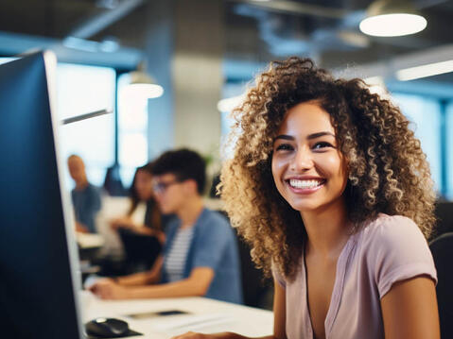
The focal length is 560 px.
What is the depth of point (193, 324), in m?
1.783
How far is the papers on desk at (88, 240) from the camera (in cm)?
368.2
